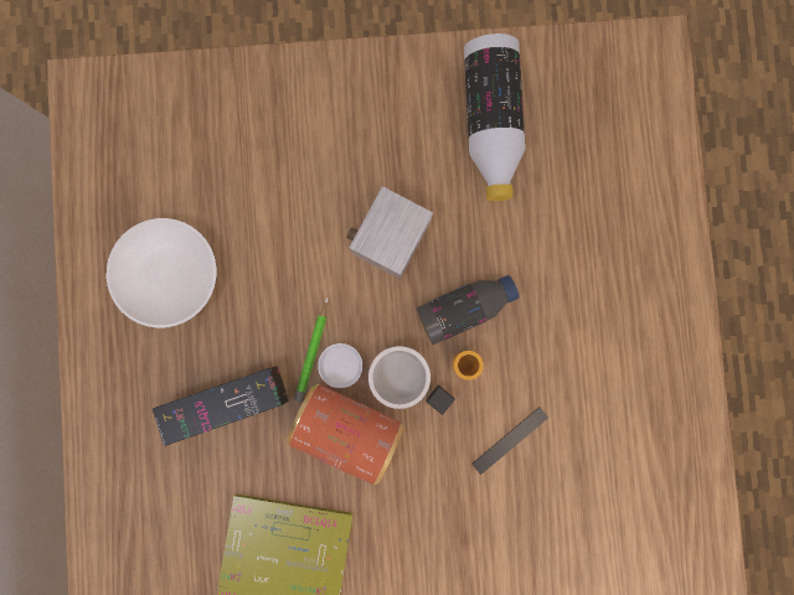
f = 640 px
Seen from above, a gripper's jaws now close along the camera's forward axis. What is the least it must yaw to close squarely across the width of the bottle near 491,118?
87 deg
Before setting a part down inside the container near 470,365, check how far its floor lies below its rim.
4.1cm
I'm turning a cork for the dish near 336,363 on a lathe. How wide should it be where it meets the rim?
4.9cm
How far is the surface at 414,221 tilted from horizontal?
0 deg
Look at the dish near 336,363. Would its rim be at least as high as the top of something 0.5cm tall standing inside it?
Yes
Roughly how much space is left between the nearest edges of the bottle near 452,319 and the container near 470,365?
2.0cm
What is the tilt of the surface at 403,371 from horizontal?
0 deg
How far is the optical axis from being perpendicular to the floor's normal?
86 deg
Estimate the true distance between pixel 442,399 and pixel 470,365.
5.6cm
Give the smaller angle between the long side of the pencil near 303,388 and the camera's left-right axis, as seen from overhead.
74 deg
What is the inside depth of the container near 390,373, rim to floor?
3.8cm
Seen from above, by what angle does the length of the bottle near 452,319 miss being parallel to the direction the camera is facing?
65 deg
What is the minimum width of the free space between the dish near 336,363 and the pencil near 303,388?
0.7cm
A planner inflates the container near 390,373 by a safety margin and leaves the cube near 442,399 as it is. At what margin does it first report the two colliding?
0.9cm
